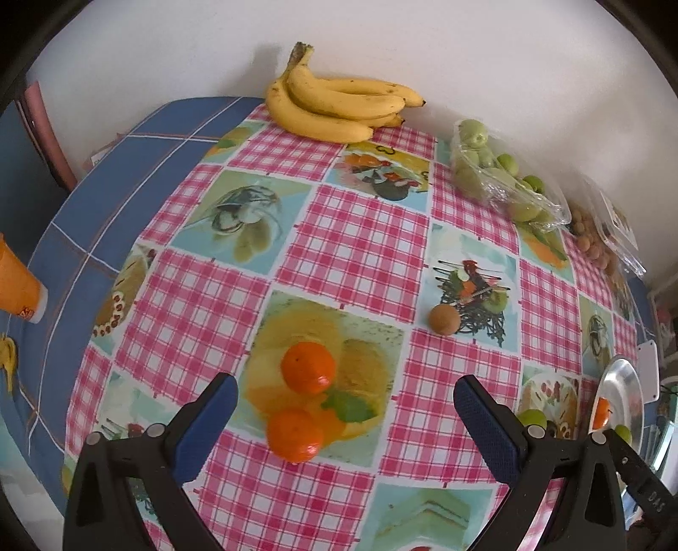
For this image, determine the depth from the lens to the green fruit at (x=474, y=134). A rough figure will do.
10 inches.
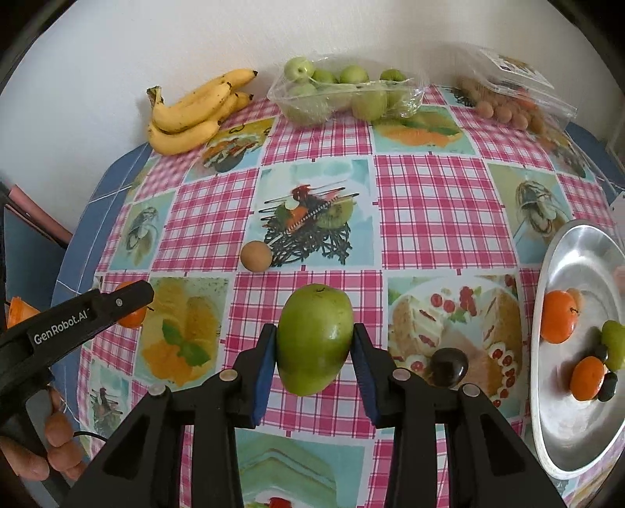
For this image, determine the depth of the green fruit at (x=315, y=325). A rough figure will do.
4 inches.
